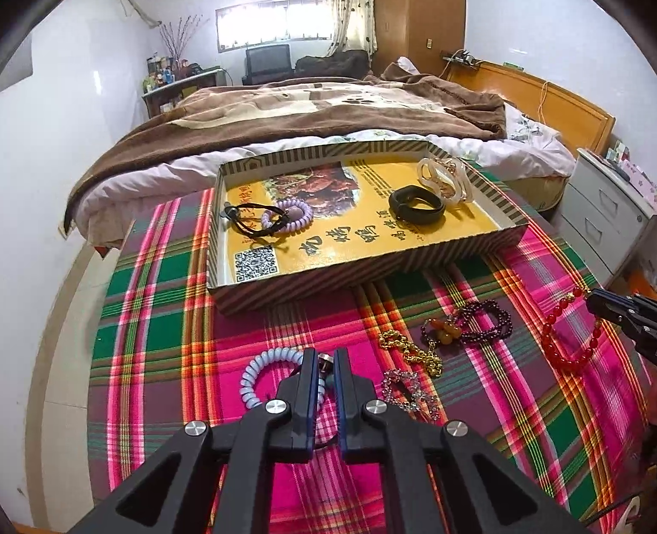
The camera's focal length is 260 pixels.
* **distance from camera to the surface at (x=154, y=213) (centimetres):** 31.0
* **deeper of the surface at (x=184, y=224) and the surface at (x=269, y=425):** surface at (x=184, y=224)
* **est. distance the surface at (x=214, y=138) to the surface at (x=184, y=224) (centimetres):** 46.9
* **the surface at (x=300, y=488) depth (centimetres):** 11.0
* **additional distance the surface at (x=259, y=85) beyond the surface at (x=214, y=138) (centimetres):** 91.2
